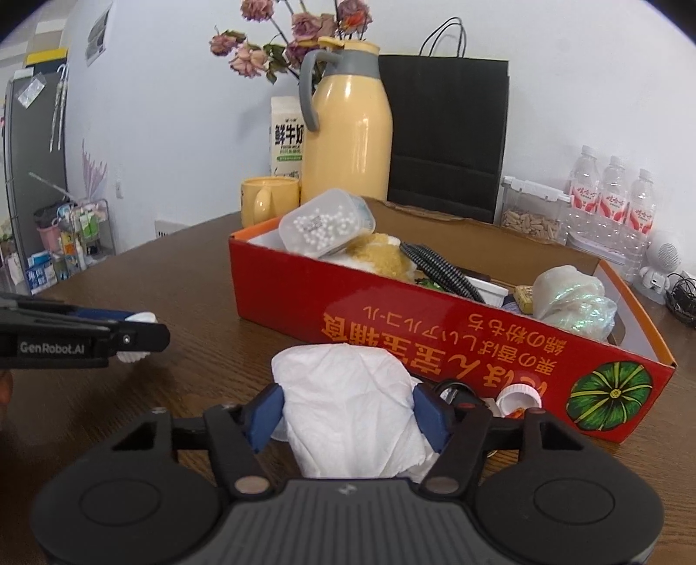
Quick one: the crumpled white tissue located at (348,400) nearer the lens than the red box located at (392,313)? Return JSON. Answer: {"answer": true}
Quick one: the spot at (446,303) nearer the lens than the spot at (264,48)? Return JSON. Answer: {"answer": true}
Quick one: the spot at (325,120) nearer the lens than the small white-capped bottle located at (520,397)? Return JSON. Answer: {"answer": false}
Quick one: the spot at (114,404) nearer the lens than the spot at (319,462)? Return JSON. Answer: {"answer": false}
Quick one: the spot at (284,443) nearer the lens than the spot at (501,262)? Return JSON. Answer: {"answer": true}
